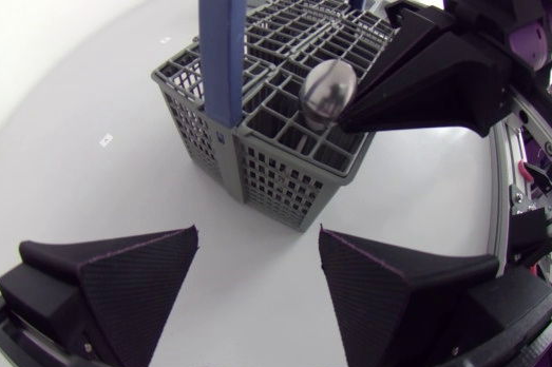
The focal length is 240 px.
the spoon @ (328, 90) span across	24 mm
